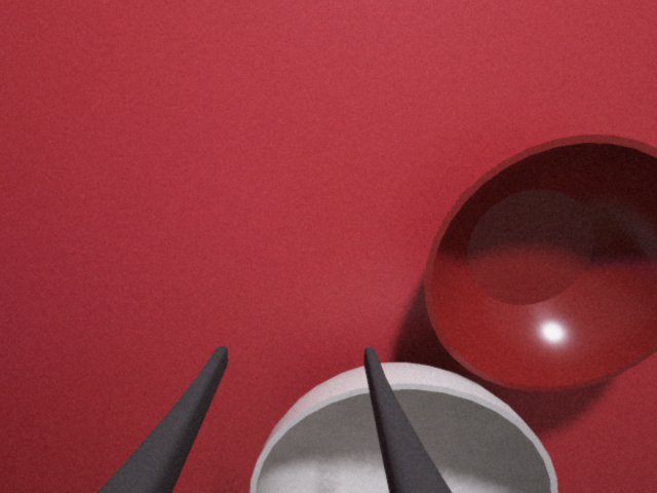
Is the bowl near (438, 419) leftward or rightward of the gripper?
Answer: I'm going with right.
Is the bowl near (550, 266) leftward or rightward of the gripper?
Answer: I'm going with right.
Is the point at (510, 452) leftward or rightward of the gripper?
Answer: I'm going with right.
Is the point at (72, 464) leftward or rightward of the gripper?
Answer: I'm going with left.
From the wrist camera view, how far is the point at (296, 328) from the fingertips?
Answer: That's about 3.3 in.
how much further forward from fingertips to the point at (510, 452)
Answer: Estimated 2.1 in.
